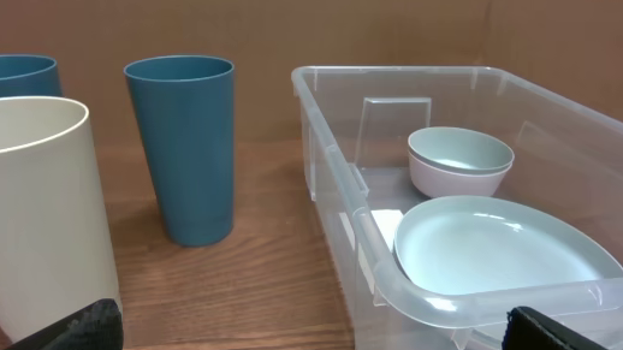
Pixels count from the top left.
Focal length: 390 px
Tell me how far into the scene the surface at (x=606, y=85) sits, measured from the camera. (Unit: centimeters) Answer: 67 cm.
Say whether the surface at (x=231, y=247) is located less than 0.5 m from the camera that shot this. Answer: yep
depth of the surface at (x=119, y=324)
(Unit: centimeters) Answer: I'd say 10 cm.
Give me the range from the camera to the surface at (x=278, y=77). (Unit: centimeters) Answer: 57 cm.
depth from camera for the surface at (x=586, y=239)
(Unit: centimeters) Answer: About 34 cm.
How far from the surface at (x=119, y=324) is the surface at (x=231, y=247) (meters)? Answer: roughly 0.29 m
